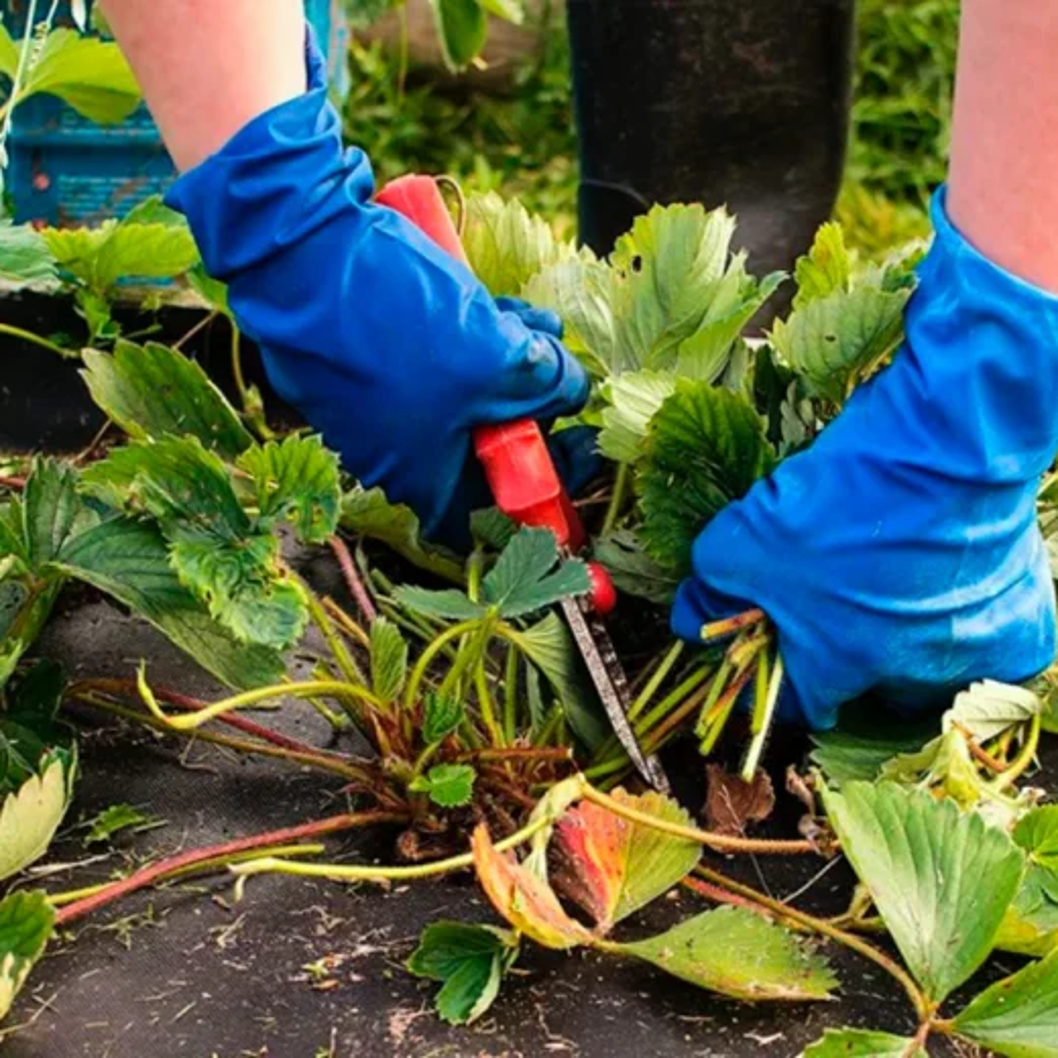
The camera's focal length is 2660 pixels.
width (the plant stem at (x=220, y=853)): 0.1 inches
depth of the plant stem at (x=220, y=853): 31.1 inches
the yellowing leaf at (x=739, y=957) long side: 2.4 inches
